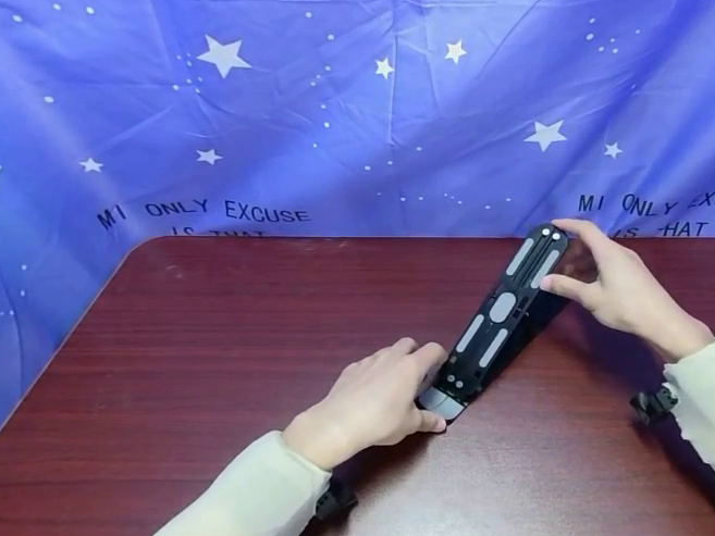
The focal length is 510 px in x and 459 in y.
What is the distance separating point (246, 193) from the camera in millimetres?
684

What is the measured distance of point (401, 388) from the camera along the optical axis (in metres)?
0.434

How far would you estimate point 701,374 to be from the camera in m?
0.346

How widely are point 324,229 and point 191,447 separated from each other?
1.057 feet

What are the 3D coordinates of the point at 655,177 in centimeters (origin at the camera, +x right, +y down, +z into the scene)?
(36.3, -12.3, 56.0)

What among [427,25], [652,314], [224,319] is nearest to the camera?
[652,314]

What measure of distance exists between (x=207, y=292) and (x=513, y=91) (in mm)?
450

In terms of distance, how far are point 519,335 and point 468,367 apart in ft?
0.268

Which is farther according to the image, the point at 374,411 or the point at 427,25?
the point at 427,25

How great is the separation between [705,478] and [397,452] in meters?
0.281

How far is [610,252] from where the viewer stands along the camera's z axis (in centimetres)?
42.2

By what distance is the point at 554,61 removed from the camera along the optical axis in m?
0.450

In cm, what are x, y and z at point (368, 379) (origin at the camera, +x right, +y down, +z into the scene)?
(1.1, 10.4, 44.0)

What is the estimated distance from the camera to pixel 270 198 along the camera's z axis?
2.220 ft

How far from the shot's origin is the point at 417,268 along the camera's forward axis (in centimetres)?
65.8

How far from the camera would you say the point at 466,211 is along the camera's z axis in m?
0.642

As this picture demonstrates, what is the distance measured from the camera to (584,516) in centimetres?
40.9

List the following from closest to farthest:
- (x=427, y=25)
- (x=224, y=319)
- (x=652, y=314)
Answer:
(x=652, y=314) → (x=427, y=25) → (x=224, y=319)

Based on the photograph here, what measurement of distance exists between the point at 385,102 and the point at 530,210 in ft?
0.805

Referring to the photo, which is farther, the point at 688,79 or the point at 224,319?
the point at 224,319

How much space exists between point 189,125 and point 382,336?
335mm

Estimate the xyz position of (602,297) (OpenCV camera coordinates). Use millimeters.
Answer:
(214, 30, 416)
